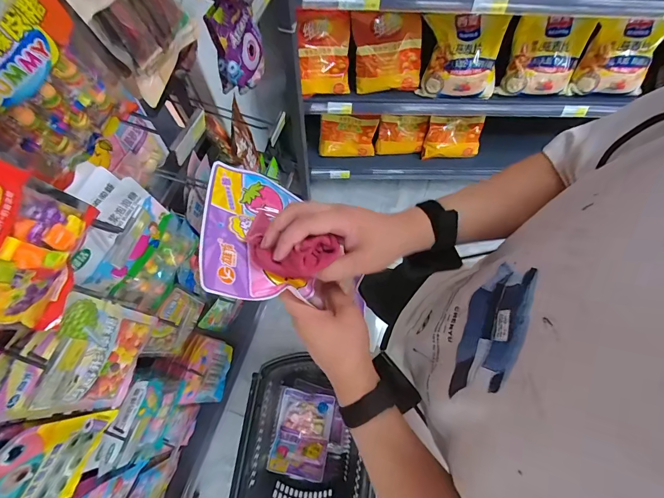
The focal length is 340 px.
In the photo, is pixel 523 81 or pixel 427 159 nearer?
pixel 523 81

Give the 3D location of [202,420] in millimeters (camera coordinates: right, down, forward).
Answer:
(-460, 610, 1202)

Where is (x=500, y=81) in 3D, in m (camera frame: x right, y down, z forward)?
(0.575, -0.575, 1.153)

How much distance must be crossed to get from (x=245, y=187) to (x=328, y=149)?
41.65 inches

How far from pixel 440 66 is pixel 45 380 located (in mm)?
1219

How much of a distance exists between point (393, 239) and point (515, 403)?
18.0 centimetres

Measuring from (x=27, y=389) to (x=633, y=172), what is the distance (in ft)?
2.210

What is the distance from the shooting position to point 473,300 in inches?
13.04

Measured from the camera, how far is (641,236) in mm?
197

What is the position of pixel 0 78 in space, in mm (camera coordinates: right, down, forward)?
(-320, -164, 326)

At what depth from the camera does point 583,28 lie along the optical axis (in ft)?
3.367

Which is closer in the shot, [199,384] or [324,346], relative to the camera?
[324,346]

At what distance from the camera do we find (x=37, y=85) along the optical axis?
354 millimetres

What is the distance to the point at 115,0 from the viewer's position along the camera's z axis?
1.289 ft

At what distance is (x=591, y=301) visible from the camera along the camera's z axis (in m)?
0.203

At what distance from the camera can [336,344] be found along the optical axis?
36.3 centimetres

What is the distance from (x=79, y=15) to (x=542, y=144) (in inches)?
64.25

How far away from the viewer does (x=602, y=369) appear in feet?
0.593

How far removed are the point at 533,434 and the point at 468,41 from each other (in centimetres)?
116.6

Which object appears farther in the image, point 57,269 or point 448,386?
point 57,269

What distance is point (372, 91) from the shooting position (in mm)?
1149

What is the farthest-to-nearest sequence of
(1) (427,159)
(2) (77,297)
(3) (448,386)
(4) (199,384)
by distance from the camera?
1. (1) (427,159)
2. (4) (199,384)
3. (2) (77,297)
4. (3) (448,386)

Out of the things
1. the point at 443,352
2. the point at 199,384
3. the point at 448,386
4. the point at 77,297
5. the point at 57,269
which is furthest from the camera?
the point at 199,384
